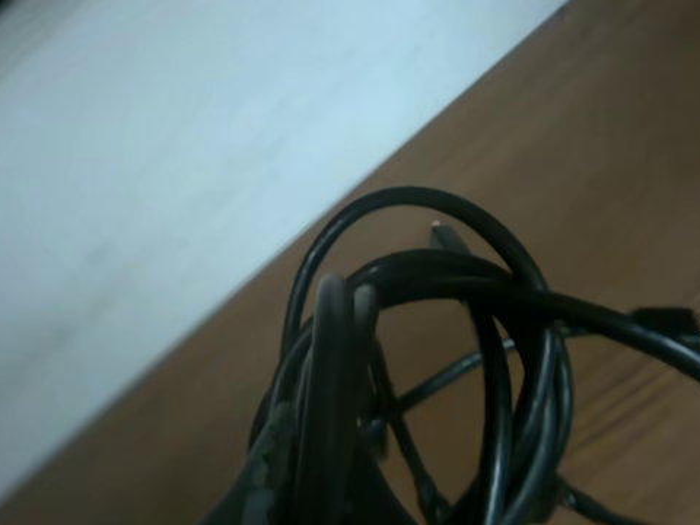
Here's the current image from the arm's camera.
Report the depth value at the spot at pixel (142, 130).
487 millimetres
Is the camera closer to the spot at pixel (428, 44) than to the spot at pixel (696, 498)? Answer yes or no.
No
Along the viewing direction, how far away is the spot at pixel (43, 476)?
626 millimetres
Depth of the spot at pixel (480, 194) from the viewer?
545 millimetres
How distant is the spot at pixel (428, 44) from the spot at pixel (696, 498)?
523 millimetres
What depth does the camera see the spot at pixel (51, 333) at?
553 millimetres
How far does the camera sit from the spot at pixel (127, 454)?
575 millimetres
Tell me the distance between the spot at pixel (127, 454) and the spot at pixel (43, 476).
165 millimetres
